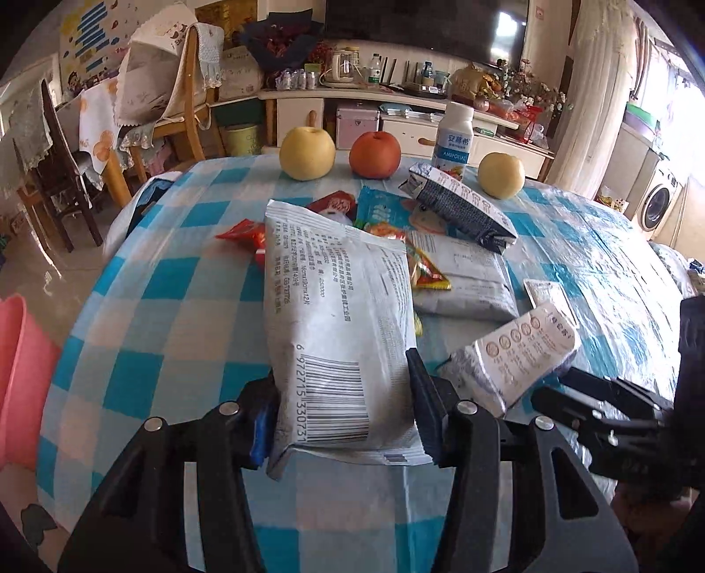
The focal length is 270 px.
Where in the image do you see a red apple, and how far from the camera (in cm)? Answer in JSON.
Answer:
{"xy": [375, 154], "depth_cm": 33.9}

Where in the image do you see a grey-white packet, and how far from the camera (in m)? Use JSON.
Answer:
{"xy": [334, 318], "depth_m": 0.107}

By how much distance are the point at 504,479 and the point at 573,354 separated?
11.2 cm

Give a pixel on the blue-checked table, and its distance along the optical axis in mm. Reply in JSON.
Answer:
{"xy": [185, 334], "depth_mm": 189}

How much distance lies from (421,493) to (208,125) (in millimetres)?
1690

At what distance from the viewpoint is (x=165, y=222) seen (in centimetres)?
29.1

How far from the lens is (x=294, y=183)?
0.36 m

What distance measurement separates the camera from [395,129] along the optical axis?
1.23 meters

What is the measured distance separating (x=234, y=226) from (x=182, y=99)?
3.999 ft

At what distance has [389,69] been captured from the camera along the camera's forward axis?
1.21 metres

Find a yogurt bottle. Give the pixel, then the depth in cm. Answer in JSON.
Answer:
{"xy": [456, 136], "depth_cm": 30.4}

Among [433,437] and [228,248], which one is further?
[228,248]

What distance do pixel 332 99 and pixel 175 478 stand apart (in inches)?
59.93

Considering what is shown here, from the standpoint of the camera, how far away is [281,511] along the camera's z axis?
0.11 meters

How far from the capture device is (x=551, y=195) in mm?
437

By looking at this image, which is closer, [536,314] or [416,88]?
[536,314]

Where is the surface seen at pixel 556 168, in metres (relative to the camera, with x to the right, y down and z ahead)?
(1.373, -0.787, 1.258)

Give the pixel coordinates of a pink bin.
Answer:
(17, 378)

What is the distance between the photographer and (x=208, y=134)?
134.0 cm

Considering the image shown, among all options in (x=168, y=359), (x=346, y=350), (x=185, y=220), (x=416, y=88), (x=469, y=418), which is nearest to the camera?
(x=469, y=418)

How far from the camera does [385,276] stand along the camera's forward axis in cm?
13.5

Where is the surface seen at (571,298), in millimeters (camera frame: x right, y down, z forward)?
(267, 12, 241)
